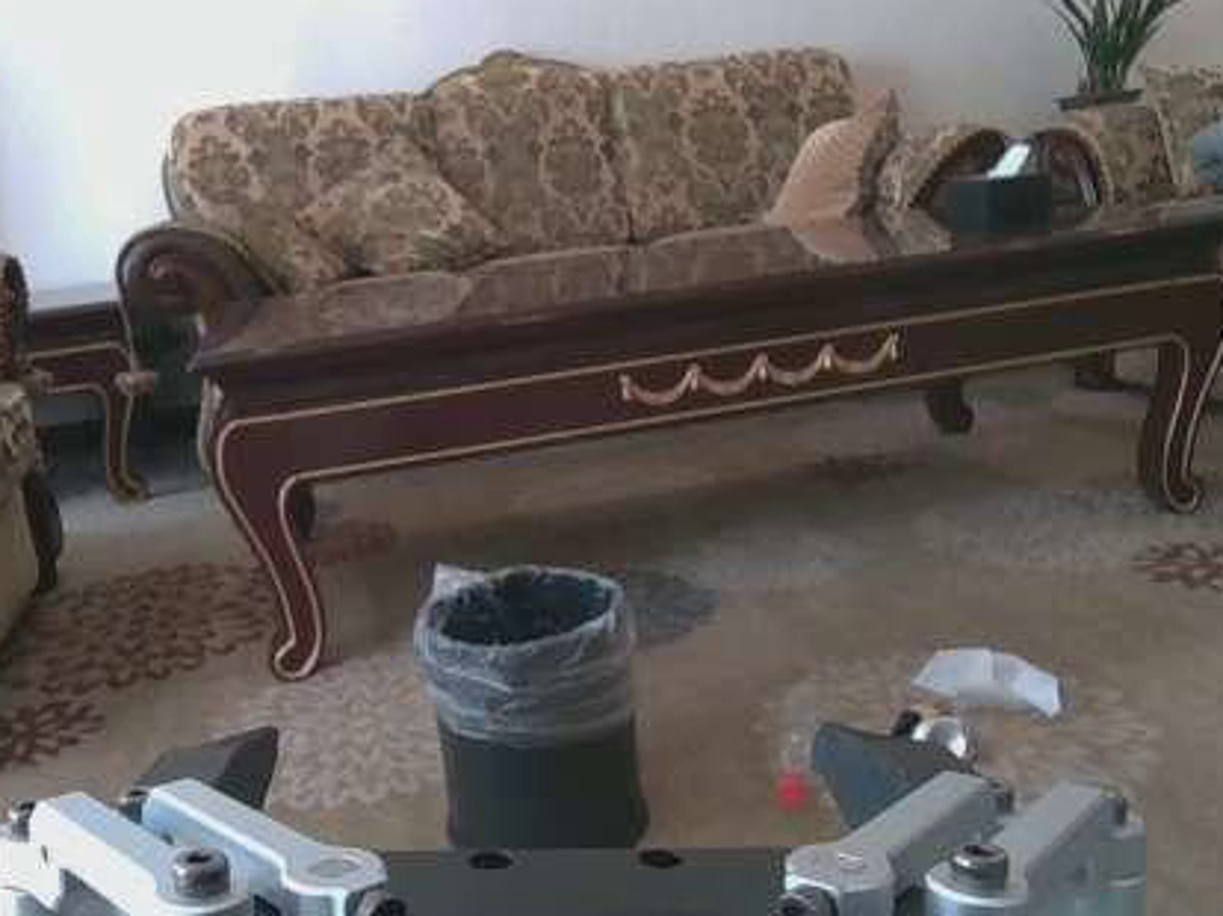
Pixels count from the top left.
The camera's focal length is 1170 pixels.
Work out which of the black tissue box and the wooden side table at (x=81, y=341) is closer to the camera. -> The black tissue box.
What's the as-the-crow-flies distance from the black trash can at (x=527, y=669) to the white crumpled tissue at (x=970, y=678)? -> 65.5cm.
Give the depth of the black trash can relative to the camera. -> 114.1cm.
